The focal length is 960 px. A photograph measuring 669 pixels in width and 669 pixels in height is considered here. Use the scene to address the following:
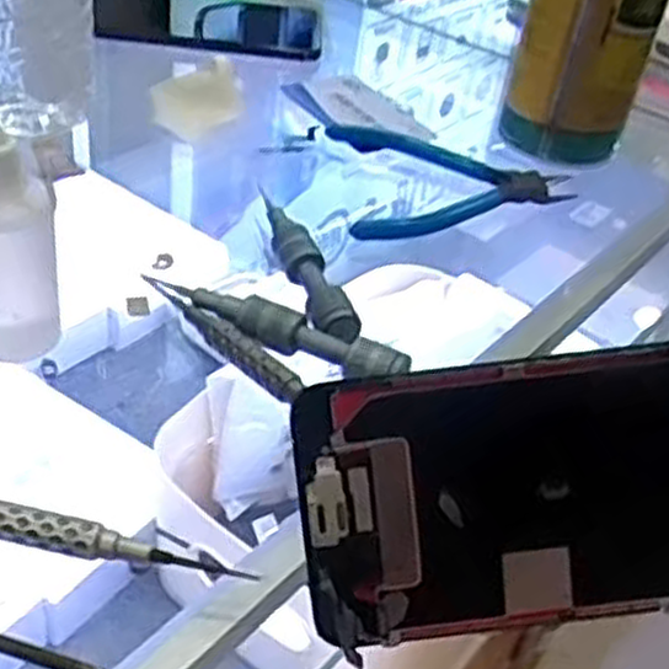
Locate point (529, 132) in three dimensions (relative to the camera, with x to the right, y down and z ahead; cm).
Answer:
(10.0, -10.3, 51.7)

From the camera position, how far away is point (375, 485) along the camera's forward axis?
0.843 feet

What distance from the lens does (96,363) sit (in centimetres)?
75.6

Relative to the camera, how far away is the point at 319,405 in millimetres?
255

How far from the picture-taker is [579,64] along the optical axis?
0.479 m

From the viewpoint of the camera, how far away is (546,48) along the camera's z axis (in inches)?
19.26

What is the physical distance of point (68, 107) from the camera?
49.0cm

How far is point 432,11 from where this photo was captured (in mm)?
2723

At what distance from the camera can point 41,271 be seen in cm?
33.4

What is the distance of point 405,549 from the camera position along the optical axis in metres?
0.260
